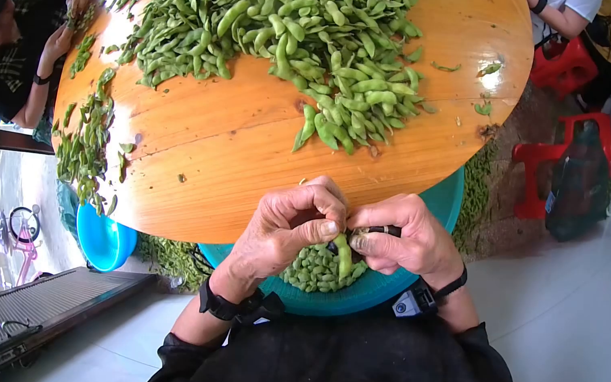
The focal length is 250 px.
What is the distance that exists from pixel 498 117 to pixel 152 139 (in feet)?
1.607

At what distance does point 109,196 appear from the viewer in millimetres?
309

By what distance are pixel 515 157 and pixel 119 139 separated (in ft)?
5.138

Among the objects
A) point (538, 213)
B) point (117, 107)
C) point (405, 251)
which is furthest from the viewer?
point (538, 213)

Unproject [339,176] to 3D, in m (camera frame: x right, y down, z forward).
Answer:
(0.039, -0.017, 0.282)

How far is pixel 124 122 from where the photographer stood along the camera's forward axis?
304mm

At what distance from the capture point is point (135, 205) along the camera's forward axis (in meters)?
0.303

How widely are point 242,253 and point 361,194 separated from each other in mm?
147

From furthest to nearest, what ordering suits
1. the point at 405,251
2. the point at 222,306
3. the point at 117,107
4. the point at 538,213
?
the point at 538,213 > the point at 117,107 > the point at 222,306 > the point at 405,251

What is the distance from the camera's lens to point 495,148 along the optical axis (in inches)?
38.88

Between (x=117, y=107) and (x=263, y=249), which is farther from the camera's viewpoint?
(x=117, y=107)

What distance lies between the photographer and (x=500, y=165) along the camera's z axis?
0.992m

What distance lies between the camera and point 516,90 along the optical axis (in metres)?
0.254

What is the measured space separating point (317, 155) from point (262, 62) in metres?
0.143

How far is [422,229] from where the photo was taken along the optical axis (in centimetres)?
20.4

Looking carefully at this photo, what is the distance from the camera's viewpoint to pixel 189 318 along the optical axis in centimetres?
27.2

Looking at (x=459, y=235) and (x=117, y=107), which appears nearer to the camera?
(x=117, y=107)

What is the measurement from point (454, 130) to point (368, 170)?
0.128 meters

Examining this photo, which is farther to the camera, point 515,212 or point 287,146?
point 515,212

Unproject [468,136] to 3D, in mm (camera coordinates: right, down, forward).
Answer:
(211, -71, 265)

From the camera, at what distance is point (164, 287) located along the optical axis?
1.089 meters

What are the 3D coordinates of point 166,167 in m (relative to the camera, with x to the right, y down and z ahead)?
(-0.189, -0.031, 0.298)

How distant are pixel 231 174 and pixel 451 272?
278 mm
